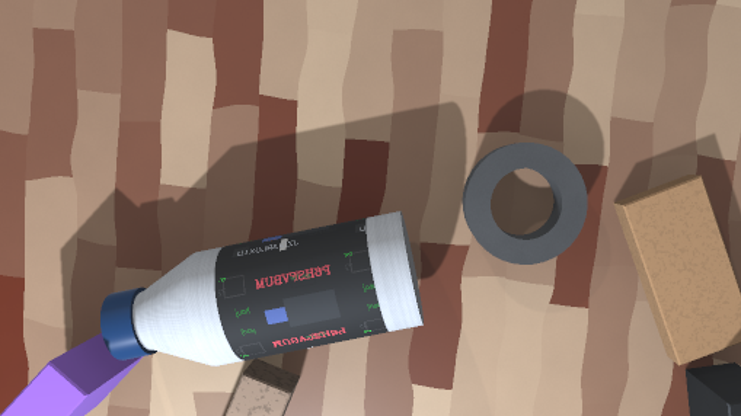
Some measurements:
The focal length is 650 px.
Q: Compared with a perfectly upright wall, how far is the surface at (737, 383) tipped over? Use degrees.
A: 0°
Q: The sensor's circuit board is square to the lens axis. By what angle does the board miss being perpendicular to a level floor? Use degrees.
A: 84°
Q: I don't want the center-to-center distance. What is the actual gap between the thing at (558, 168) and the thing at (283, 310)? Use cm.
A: 2.8 cm
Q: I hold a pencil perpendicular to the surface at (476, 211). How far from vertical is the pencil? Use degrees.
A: 0°
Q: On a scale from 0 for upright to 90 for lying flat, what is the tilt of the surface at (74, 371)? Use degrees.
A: 1°
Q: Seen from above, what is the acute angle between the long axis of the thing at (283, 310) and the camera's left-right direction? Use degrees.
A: 12°
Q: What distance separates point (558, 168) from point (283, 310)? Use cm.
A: 13.3 cm
